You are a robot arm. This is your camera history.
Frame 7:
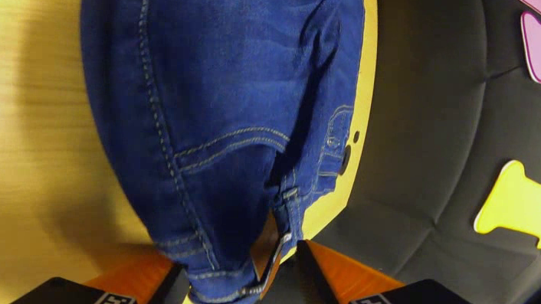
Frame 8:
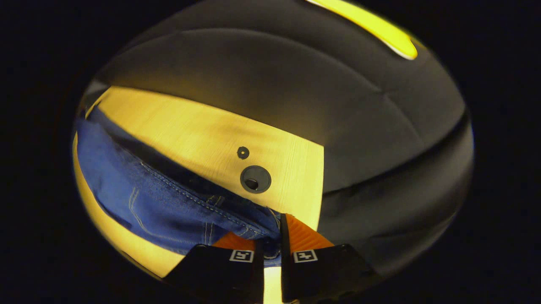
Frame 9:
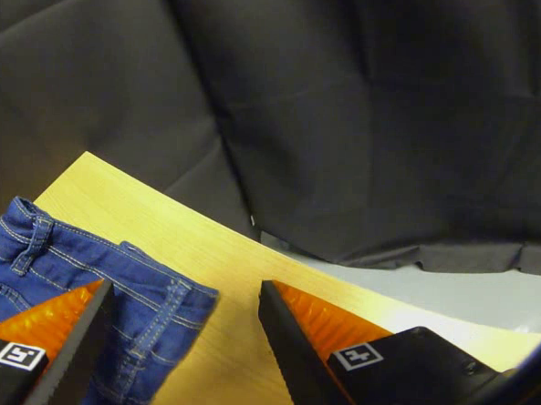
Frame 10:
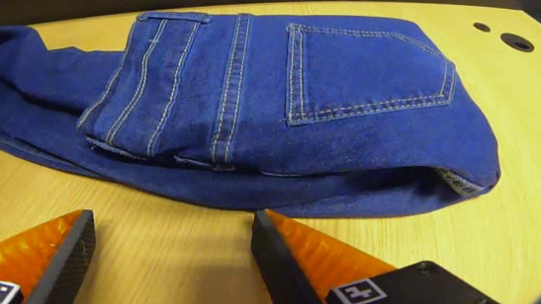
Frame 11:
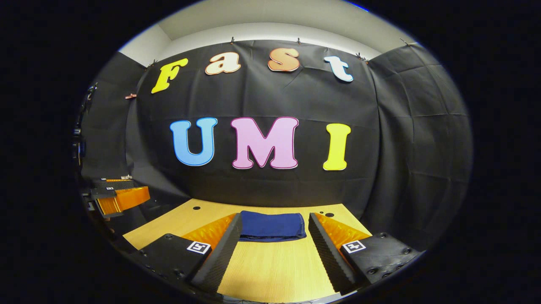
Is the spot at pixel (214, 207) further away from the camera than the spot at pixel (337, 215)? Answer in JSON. {"answer": true}
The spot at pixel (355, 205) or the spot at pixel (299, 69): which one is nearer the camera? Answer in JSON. {"answer": "spot at pixel (299, 69)"}
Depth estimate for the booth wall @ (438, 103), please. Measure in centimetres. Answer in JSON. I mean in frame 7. {"answer_cm": 40.9}
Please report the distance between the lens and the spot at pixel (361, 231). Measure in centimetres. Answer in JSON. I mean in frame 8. {"answer_cm": 39.5}
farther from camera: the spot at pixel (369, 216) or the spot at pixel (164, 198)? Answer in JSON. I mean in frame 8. {"answer": "spot at pixel (369, 216)"}
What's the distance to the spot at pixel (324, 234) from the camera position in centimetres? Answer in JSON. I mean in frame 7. {"answer_cm": 67.9}
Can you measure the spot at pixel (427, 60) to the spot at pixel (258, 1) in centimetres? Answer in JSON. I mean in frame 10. {"answer_cm": 29.9}
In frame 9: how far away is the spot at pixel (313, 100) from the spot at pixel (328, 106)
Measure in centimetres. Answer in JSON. {"answer_cm": 1.9}
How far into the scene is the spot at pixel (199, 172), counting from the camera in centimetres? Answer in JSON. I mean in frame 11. {"answer_cm": 74.0}
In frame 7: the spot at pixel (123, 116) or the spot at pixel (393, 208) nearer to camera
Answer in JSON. {"answer": "spot at pixel (123, 116)"}
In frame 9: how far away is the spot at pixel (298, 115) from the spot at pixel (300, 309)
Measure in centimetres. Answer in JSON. {"answer_cm": 26.8}
